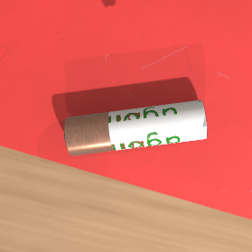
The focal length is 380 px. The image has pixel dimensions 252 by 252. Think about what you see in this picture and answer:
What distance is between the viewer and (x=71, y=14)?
5.44 inches

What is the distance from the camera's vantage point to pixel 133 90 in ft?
0.472

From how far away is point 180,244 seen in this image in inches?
6.31

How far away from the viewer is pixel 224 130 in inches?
5.73

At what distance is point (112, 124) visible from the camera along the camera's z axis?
5.28 inches

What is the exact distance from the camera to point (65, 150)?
0.498ft

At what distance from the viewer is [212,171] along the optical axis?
0.492 ft

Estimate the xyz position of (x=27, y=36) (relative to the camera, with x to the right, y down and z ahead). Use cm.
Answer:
(-3.6, -3.3, 14.1)

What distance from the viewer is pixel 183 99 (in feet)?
0.471

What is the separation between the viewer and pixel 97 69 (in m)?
0.143
